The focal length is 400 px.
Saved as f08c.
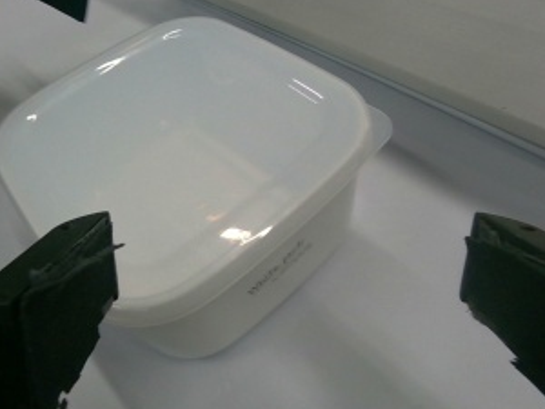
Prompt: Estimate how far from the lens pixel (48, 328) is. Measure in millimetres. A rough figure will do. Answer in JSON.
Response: {"value_mm": 59}

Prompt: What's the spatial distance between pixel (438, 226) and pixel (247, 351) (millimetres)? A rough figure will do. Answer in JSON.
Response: {"value_mm": 99}

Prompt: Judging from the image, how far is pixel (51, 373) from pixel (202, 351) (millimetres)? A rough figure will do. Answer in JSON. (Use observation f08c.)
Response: {"value_mm": 96}

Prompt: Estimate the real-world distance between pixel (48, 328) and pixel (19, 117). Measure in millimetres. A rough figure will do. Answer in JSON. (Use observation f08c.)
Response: {"value_mm": 129}

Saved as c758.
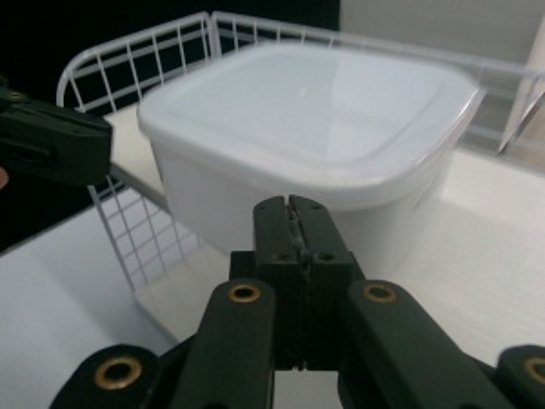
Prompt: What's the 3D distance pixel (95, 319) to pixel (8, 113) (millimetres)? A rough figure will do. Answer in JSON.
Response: {"value_mm": 301}

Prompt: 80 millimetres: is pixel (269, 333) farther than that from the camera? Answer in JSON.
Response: {"value": false}

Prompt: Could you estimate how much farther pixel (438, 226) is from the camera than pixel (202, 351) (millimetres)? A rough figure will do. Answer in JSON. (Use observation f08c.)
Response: {"value_mm": 28}

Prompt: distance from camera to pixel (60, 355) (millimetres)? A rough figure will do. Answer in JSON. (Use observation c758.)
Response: {"value_mm": 372}

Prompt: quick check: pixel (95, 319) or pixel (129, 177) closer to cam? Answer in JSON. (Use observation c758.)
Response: {"value": "pixel (129, 177)"}

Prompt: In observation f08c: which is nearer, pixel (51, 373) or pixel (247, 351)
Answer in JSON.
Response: {"value": "pixel (51, 373)"}

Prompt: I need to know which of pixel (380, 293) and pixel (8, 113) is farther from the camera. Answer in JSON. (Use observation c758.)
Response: {"value": "pixel (8, 113)"}

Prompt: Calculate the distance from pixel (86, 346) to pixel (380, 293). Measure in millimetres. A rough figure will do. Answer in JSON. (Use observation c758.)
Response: {"value_mm": 388}

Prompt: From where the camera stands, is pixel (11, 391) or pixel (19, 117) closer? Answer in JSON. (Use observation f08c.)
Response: {"value": "pixel (11, 391)"}

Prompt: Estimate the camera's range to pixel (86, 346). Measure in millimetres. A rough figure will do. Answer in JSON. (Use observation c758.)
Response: {"value_mm": 379}

